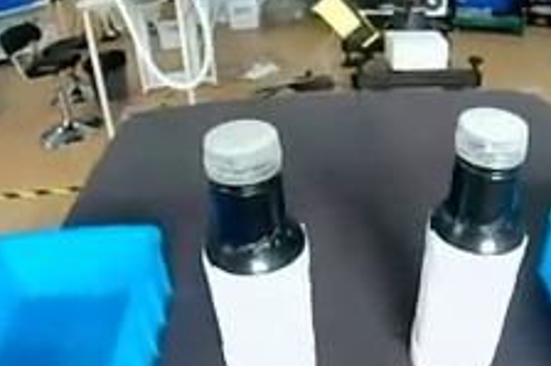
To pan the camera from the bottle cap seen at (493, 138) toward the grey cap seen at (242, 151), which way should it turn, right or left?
left
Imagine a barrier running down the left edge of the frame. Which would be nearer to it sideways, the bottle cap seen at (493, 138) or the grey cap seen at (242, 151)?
the grey cap
